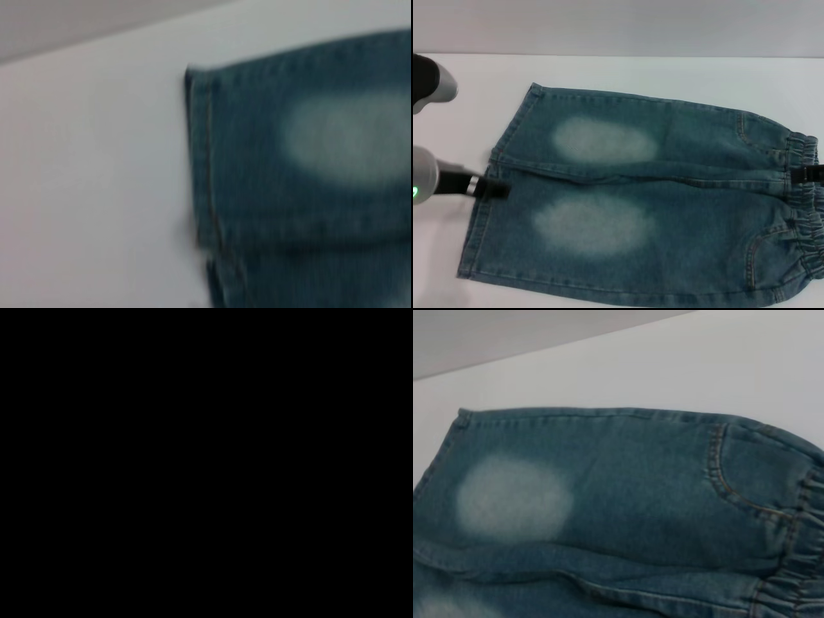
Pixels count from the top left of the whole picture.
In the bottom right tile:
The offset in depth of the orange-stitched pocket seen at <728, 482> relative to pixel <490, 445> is -6.9 in.
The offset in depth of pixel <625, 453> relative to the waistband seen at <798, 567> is 4.9 in.
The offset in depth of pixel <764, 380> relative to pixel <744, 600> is 4.0 in.
